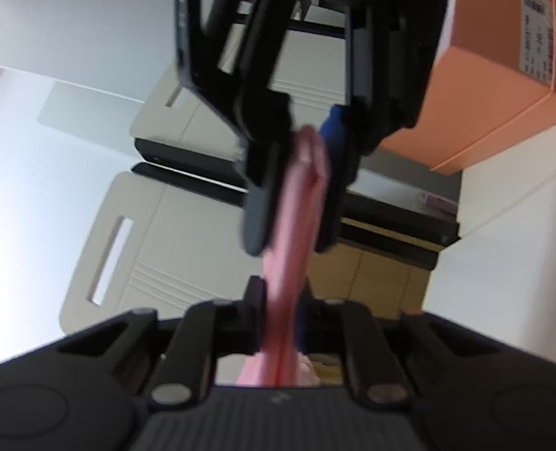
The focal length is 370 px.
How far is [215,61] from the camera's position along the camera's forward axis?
0.371 feet

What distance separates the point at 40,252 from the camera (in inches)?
57.92

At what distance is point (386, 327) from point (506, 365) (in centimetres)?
3.8

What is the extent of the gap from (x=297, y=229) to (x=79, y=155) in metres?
1.692

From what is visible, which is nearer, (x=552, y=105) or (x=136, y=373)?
(x=136, y=373)

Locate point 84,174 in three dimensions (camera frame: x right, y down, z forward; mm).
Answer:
(-882, -223, 1494)

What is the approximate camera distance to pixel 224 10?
107 millimetres

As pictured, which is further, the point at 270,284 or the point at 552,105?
the point at 552,105

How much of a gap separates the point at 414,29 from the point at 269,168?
85 millimetres

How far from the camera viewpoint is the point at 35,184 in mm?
1507

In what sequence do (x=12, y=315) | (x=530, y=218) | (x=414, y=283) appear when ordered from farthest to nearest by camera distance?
(x=12, y=315), (x=414, y=283), (x=530, y=218)

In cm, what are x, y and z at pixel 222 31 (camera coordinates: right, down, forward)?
(-1.9, -6.5, 11.0)

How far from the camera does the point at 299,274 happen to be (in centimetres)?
12.7

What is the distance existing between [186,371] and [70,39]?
104.8cm

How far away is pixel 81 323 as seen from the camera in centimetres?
52.7

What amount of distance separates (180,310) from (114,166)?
1195mm

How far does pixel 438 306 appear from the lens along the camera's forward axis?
419mm

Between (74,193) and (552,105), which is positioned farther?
(74,193)

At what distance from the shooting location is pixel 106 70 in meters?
0.776

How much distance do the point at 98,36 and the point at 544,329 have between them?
1045 mm

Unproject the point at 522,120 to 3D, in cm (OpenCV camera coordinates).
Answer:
(21.7, -9.0, 26.3)

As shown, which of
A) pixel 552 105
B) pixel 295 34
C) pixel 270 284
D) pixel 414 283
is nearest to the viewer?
pixel 270 284

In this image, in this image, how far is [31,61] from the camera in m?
0.794
